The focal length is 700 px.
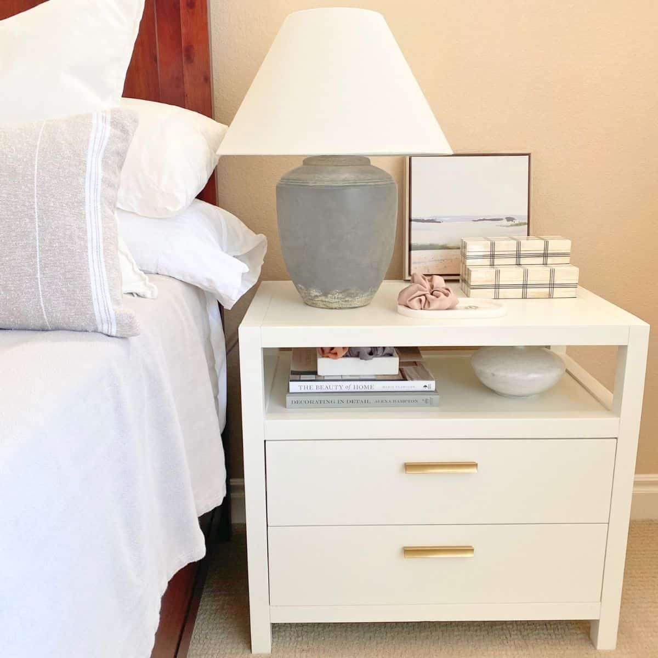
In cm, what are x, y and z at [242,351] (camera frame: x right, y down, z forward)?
(-14, 4, 116)

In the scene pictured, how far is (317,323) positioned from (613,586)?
2.39ft

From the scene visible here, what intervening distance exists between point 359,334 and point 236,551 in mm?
758

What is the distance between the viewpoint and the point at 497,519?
4.04 feet

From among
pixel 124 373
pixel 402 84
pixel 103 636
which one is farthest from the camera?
pixel 402 84

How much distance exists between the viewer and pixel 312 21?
1.17m

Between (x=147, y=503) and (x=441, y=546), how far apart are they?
614mm

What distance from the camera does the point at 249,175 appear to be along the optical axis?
1607 millimetres

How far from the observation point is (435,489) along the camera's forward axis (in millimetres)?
1220

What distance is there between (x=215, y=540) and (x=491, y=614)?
694 millimetres

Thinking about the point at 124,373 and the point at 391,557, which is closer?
the point at 124,373

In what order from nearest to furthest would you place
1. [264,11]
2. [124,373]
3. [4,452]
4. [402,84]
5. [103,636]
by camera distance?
[4,452], [103,636], [124,373], [402,84], [264,11]

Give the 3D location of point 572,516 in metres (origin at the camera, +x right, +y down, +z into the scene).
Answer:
(0.43, 0.33, 1.23)

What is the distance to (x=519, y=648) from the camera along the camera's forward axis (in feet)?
4.31

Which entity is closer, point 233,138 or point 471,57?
point 233,138

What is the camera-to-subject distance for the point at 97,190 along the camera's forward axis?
0.82 meters

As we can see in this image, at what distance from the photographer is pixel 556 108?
157 cm

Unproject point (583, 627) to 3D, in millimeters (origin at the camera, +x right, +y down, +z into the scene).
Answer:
(503, 590, 1375)

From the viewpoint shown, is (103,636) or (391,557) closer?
(103,636)

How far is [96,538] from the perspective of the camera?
67 centimetres

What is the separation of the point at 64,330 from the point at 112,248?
11 cm

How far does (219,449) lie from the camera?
123 cm

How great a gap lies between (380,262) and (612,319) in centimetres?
41
